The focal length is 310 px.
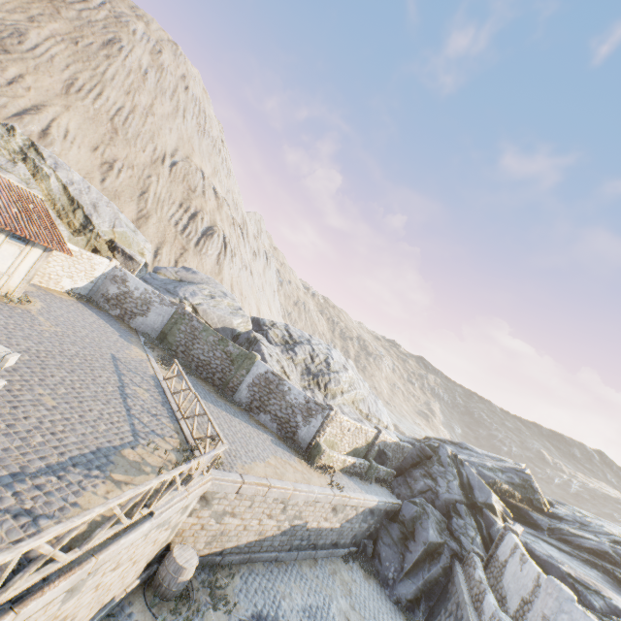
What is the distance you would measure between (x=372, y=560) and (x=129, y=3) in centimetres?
10301

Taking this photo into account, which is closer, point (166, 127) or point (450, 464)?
point (450, 464)

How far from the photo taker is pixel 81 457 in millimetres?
8023

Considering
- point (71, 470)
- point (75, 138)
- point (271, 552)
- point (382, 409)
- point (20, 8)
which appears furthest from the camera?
point (20, 8)

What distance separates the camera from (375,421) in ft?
97.3

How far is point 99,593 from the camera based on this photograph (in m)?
7.25

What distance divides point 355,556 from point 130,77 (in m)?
73.7

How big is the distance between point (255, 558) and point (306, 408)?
760 cm

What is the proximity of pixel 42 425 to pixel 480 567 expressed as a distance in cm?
1956

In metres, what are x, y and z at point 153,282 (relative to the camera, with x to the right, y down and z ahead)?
(-12.28, -2.17, 24.33)

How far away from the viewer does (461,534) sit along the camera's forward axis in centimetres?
1806

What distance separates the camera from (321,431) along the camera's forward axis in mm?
18359

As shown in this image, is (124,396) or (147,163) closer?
(124,396)

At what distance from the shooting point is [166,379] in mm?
15531

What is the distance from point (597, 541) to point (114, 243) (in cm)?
3976

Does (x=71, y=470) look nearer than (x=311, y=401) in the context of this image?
Yes

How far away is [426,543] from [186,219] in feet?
165

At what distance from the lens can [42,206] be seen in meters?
15.5

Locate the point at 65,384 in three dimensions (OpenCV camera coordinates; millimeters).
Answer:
(-8341, 2527, 10570)

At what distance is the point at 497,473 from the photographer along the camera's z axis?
24.8 metres

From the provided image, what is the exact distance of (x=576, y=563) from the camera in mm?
19484

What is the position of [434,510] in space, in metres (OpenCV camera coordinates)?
(7.57, 12.26, 19.00)

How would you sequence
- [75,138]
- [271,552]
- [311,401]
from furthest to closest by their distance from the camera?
[75,138]
[311,401]
[271,552]
